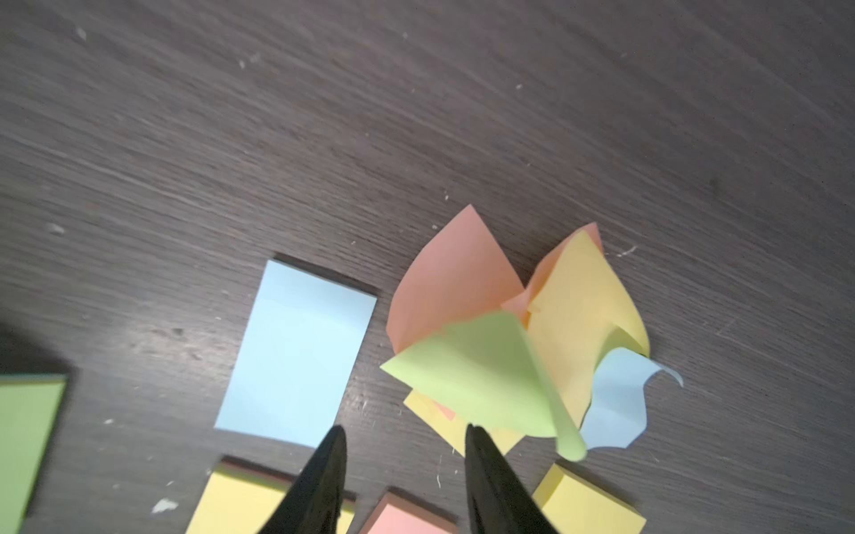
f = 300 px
The left-right offset of the yellow paper page at x=580, y=508 with respect to the end effector is 10 centimeters to the right.
In the wrist camera view, aligning the jaws with the blue page at x=310, y=316 takes a move of 5 centimeters to the left and 1 centimeter up.
The forward distance from the fingertips along the tool axis to the blue page at x=310, y=316 is 5 centimeters.
In the camera picture, the jaws need to travel toward the yellow paper page at x=580, y=508 by going down.
